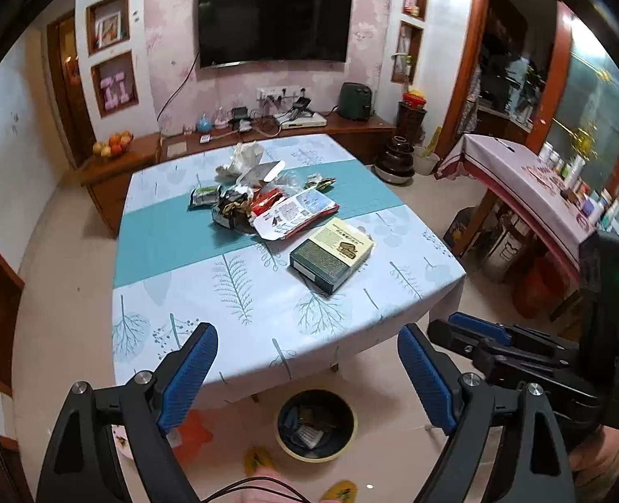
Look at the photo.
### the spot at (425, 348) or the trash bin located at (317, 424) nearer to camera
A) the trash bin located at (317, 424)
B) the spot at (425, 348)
B

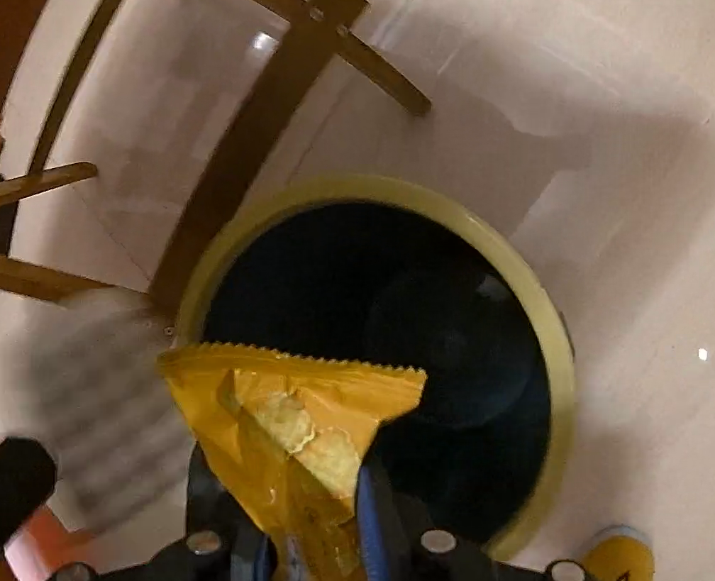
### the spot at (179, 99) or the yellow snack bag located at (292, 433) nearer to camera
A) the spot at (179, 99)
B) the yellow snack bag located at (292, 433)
B

